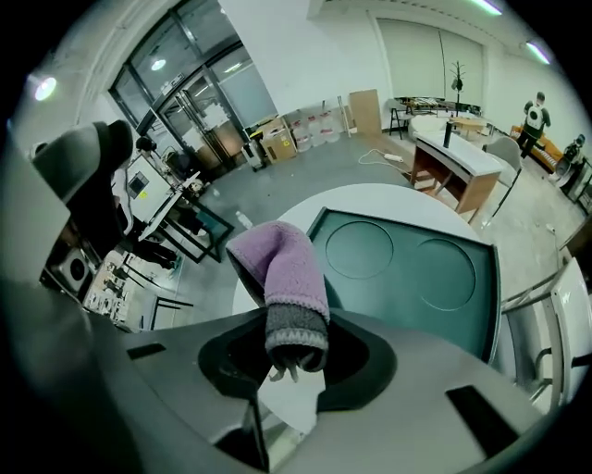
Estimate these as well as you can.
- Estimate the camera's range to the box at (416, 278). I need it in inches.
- 4.6 inches
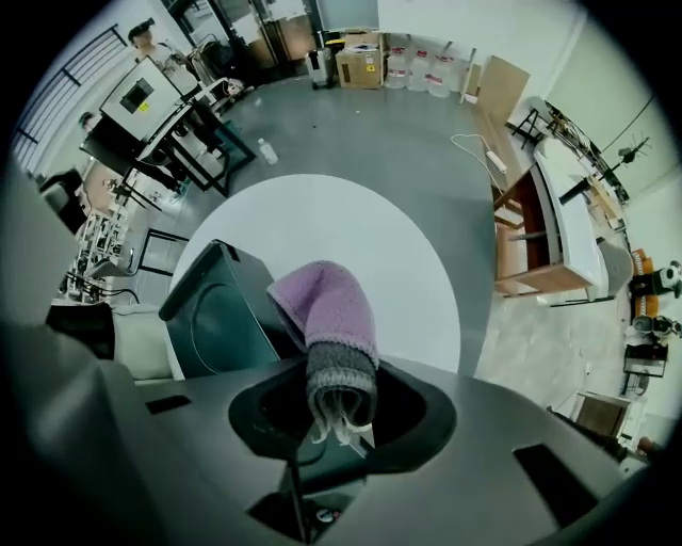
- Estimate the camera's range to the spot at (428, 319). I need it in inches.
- 6.4 inches
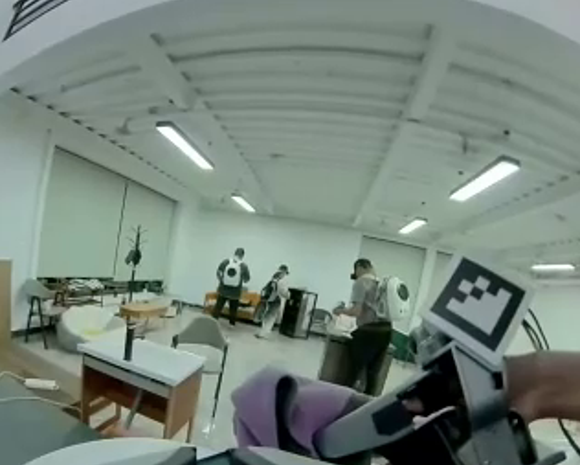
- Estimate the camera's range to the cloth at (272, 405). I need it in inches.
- 7.0 inches
